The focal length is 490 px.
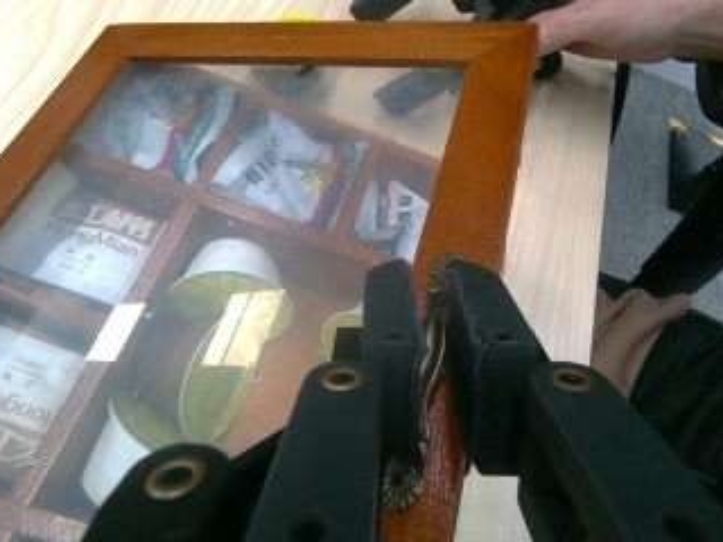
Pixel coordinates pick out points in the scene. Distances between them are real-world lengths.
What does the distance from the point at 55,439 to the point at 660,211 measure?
1.48 meters

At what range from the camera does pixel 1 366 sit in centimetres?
17.2

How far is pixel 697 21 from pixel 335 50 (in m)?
0.24

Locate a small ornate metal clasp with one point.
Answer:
(432, 339)

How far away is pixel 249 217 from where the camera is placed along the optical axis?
0.606 ft

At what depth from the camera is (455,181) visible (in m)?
0.16

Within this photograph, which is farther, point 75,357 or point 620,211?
point 620,211

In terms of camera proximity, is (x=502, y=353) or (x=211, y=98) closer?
(x=502, y=353)

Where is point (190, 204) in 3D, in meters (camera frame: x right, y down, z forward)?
(-0.066, -0.026, 0.194)

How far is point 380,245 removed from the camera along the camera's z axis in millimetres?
168

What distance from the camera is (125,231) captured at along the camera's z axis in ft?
0.64

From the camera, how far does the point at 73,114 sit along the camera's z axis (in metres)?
0.22

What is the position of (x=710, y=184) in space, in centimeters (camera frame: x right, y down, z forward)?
(29.9, -7.4, 40.3)

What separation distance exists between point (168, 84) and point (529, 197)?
225mm

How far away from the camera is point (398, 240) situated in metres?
0.17

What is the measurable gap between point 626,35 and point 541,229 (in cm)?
13.0

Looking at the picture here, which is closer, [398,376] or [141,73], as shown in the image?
[398,376]

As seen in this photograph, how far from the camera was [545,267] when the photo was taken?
0.992 feet
